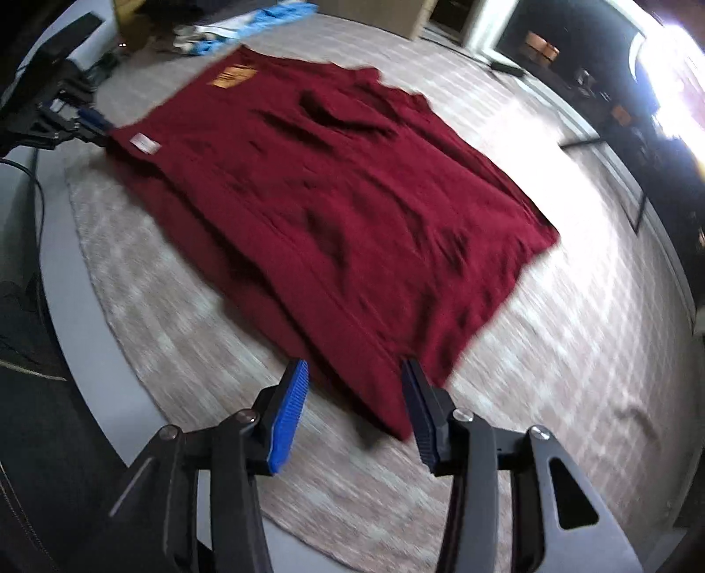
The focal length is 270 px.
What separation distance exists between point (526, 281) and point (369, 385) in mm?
185

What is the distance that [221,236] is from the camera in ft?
0.657

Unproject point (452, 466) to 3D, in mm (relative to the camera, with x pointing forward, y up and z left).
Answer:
(63, -49, -29)

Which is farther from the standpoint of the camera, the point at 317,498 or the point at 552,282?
the point at 552,282

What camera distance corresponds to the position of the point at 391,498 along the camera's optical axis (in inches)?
6.59

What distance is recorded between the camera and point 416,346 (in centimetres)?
19.1

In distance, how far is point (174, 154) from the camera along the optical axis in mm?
216

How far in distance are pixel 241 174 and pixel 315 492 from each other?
0.272 metres

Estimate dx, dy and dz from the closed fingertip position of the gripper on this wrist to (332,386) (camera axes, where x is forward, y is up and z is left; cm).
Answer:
(5.5, -2.8, 1.6)

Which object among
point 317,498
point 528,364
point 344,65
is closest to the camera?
point 317,498

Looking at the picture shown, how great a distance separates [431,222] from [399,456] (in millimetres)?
190

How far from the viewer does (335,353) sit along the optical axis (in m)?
0.182

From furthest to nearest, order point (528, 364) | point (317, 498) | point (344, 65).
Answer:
point (344, 65) → point (528, 364) → point (317, 498)

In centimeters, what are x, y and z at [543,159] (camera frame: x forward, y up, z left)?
(29.9, 20.5, -28.9)

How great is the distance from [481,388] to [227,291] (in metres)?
0.219

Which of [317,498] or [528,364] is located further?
[528,364]

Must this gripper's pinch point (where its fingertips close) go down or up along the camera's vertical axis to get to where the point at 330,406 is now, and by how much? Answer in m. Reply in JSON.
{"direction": "down", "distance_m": 0.043}

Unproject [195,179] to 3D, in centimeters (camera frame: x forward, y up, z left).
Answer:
(20.8, 10.9, 14.9)

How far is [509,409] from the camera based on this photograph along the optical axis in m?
0.197

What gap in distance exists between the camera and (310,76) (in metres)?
0.274

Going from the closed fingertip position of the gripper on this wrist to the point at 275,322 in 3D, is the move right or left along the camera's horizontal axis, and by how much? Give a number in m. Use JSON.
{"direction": "left", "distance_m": 0.057}

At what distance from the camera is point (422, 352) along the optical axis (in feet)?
0.624

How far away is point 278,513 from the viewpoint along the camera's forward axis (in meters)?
0.153

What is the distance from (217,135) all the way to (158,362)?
0.772 ft

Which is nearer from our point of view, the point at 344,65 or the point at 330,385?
the point at 330,385

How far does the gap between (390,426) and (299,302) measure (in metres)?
0.110

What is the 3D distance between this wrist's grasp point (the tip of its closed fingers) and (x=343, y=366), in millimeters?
53
